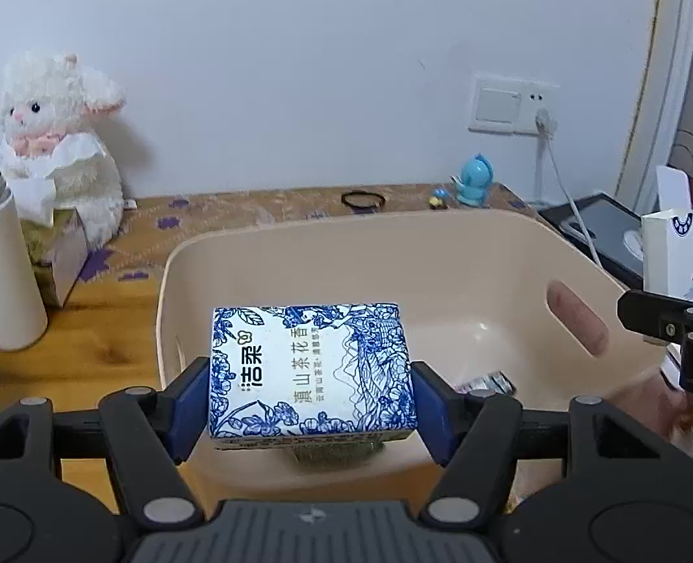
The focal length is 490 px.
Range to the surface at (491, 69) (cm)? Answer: 66.2
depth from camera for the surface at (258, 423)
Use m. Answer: 0.132
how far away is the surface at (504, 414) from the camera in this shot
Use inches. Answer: 3.7
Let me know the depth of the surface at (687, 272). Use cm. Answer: 18.4
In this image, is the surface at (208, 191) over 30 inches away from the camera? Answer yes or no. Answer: No
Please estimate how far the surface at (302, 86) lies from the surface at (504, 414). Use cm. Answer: 58.9
